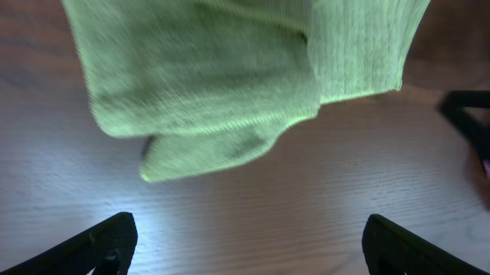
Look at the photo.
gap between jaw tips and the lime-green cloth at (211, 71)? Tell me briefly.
From the end effector fingertips to the lime-green cloth at (211, 71) it is 10.7 cm.

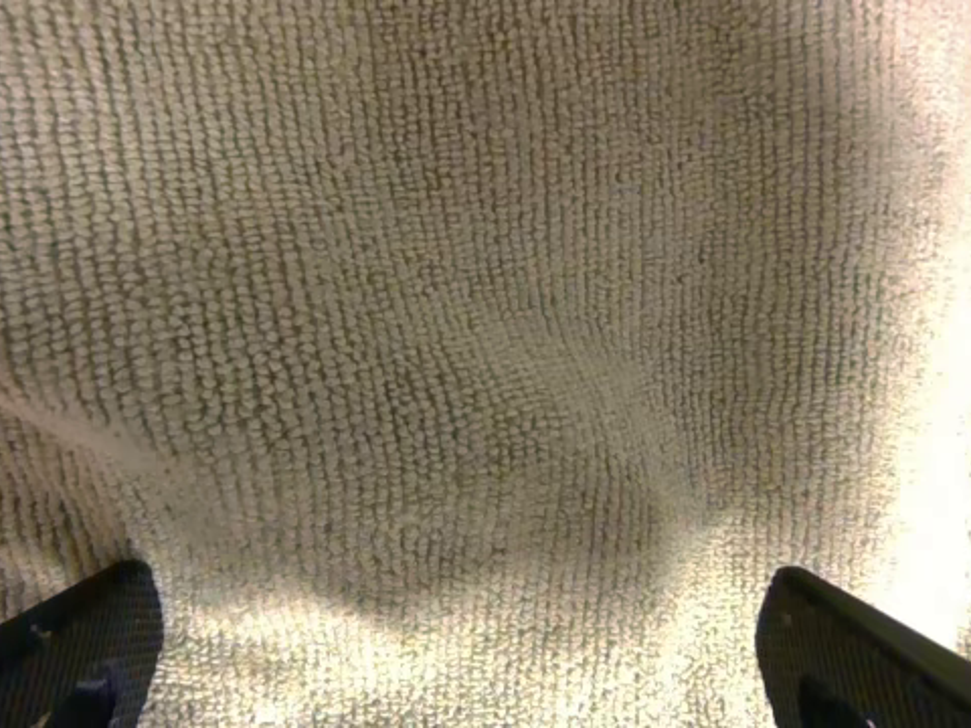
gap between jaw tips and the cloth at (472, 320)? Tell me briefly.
From the end effector fingertips to the cloth at (472, 320) it is 4.0 cm.

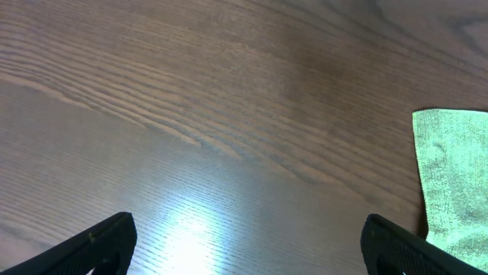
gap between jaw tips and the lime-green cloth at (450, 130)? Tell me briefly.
From the end effector fingertips to the lime-green cloth at (450, 130) it is 33.6 cm.

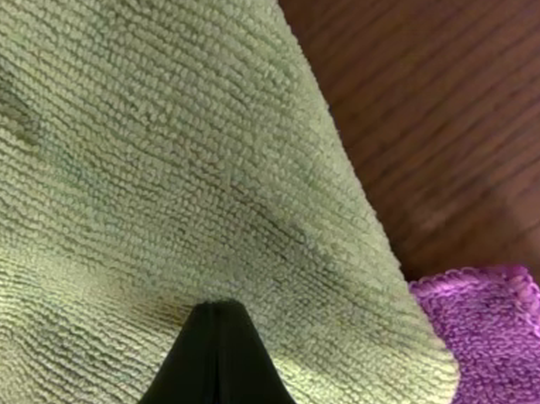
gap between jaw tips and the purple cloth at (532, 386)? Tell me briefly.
From the end effector fingertips to the purple cloth at (532, 386) it is 6.8 cm.

